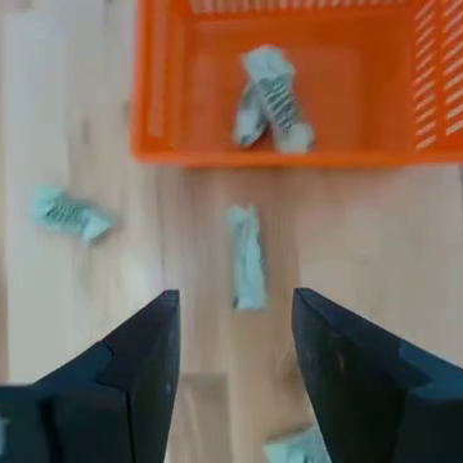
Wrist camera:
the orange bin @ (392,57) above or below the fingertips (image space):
Above.
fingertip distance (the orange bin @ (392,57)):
7.6 inches.
